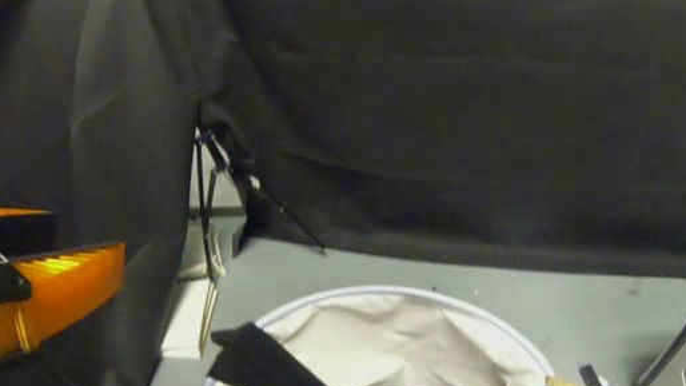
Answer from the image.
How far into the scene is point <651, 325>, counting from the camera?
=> Around 90.2 cm.
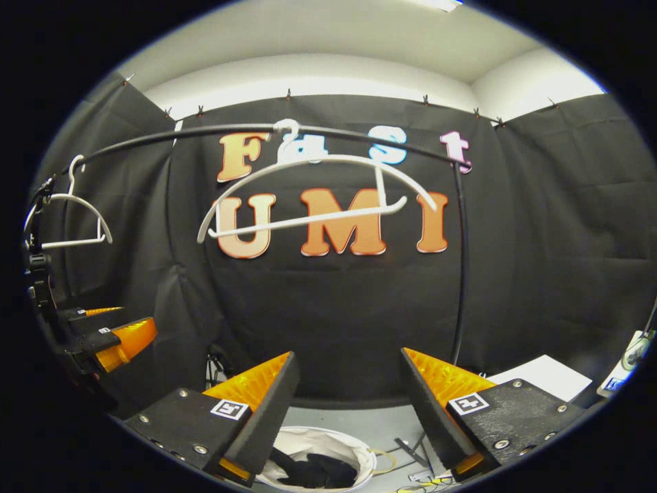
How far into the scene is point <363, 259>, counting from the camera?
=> Around 95.4 cm.
